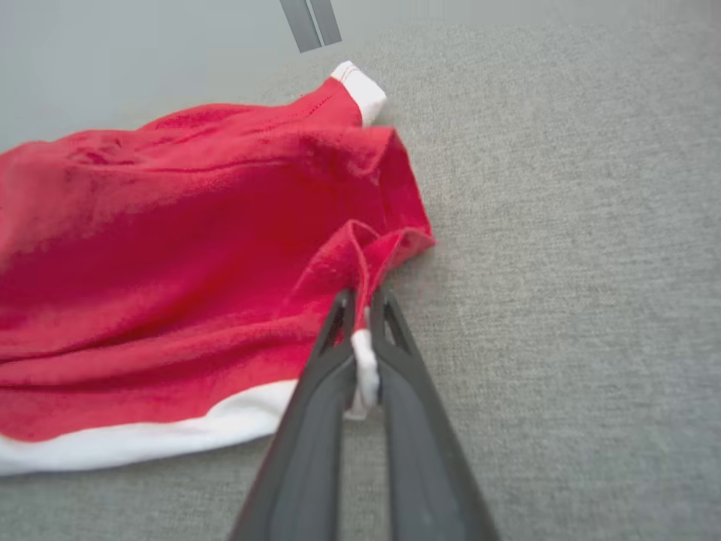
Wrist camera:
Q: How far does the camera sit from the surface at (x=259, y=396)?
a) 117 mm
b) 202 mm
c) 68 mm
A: a) 117 mm
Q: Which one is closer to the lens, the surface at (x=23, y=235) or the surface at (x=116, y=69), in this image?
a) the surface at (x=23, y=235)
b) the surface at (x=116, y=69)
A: a) the surface at (x=23, y=235)
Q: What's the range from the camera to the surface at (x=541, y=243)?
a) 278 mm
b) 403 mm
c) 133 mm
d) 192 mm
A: c) 133 mm
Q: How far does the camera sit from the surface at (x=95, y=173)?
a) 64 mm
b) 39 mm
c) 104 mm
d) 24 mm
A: c) 104 mm
